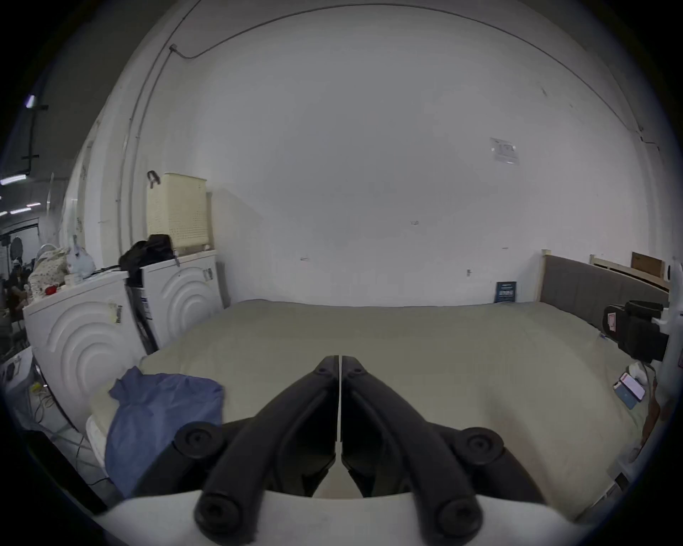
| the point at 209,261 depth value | 107.7cm |
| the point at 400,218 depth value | 104.4cm |
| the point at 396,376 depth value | 51.4cm |
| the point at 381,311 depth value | 101.4cm |
